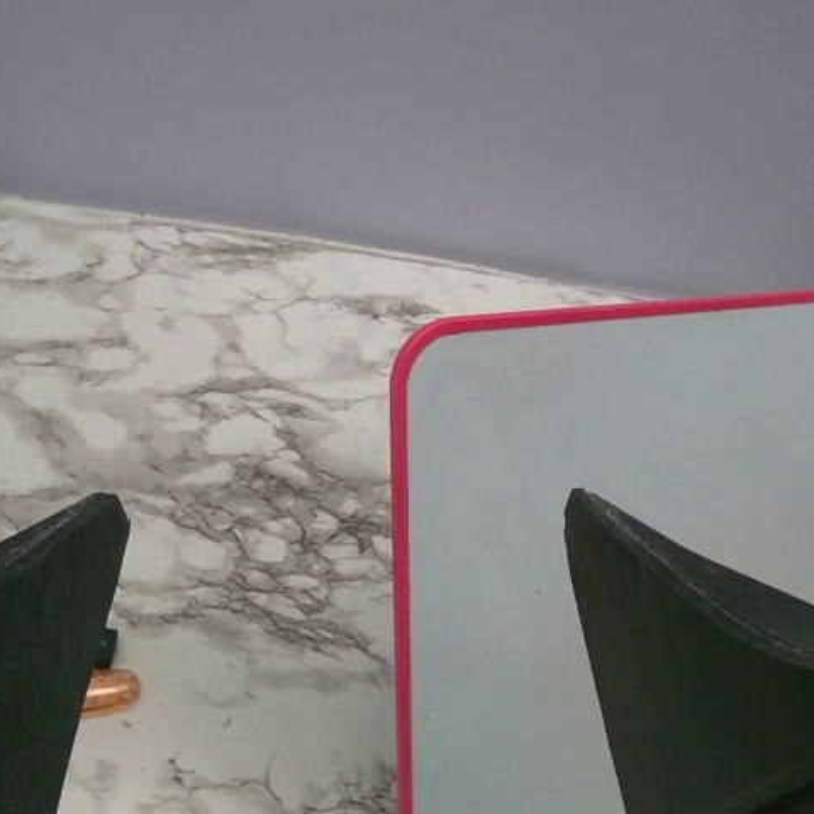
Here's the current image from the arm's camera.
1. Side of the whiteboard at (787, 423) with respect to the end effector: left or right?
To grasp the whiteboard at (787, 423), the jaws have to slide right.
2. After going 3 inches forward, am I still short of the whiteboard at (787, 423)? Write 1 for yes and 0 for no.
1
